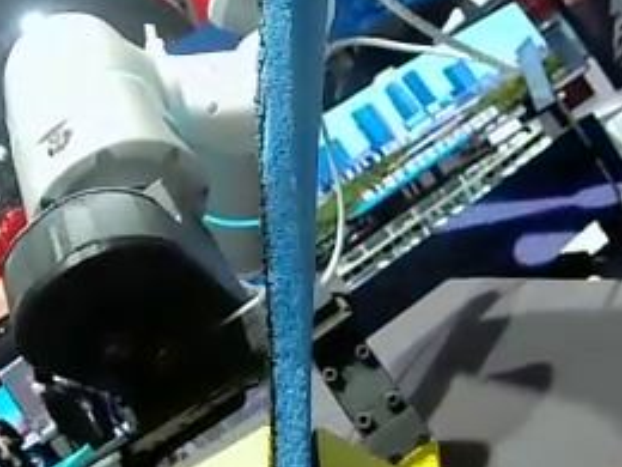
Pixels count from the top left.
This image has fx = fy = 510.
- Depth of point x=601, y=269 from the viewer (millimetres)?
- 2326 mm.
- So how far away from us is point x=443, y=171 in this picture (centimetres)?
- 248.2 cm.
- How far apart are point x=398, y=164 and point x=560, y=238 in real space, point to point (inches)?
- 36.7 in.
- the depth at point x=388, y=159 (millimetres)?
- 2348 mm.
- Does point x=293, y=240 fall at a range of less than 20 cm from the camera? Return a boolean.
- True
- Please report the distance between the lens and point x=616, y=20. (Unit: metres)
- 1.095 m.
